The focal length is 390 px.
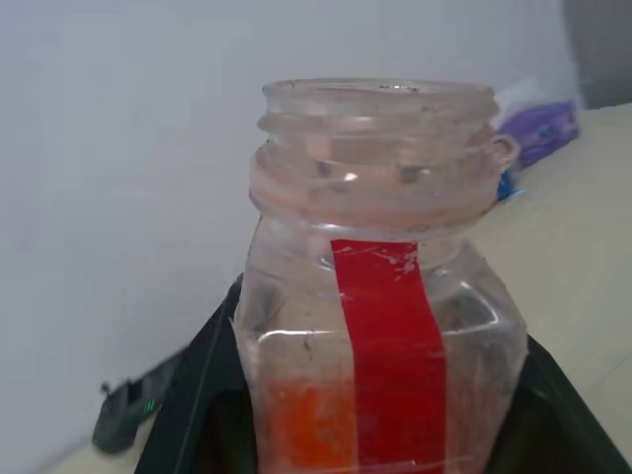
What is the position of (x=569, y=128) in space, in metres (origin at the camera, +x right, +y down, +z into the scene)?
(0.409, -0.177, 0.632)

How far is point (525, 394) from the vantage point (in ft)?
0.206

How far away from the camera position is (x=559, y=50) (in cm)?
80.2

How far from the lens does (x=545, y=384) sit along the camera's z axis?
0.063 metres

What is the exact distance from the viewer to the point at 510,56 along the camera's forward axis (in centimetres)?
76.0

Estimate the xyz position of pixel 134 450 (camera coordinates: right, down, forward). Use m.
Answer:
(-0.208, 0.242, 0.440)

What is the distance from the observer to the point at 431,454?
0.201ft

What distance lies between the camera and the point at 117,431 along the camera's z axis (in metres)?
0.404

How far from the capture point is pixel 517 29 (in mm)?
766

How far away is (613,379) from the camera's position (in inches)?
10.09

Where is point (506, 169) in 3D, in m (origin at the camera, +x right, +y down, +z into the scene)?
(0.257, -0.094, 0.533)

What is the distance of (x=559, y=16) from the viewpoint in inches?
31.31
